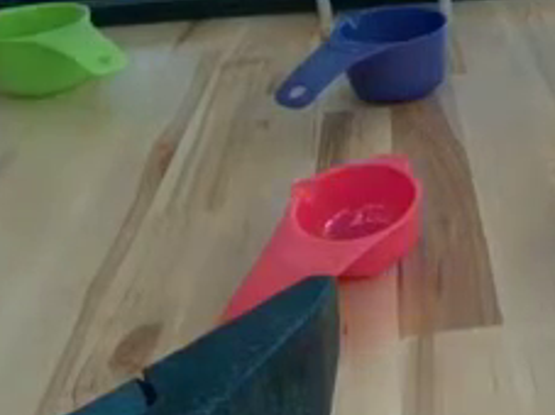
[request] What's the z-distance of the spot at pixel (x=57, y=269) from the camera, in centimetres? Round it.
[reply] ~42 centimetres.
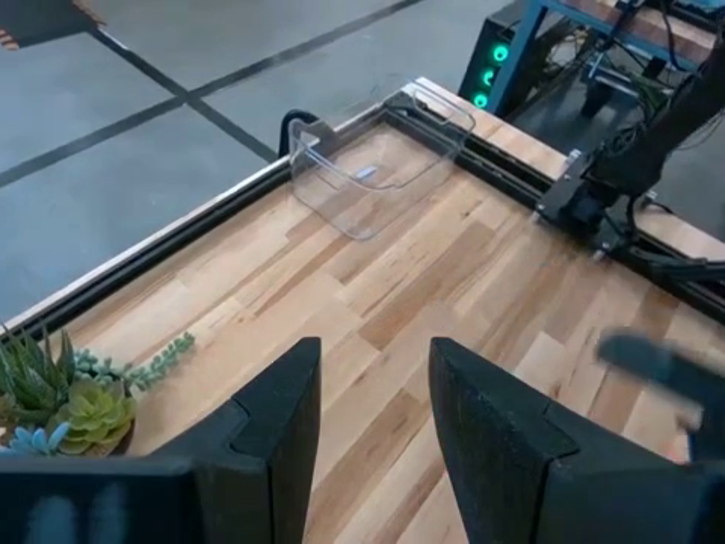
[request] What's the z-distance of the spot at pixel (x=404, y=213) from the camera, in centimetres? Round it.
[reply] ~73 centimetres.
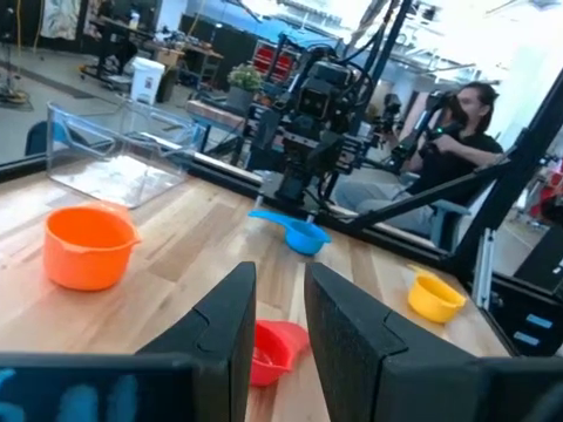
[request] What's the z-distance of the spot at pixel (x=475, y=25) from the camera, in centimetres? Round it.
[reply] ~404 centimetres.
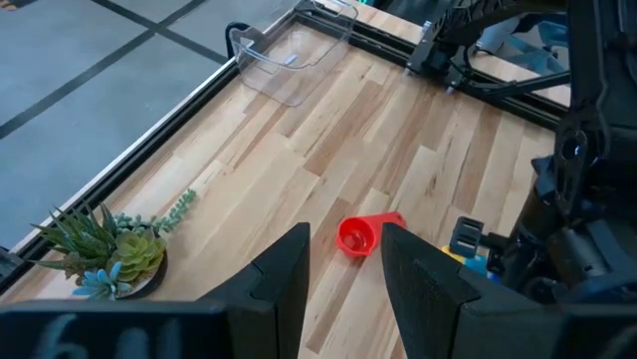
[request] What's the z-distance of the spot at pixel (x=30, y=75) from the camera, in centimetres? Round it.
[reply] ~173 centimetres.
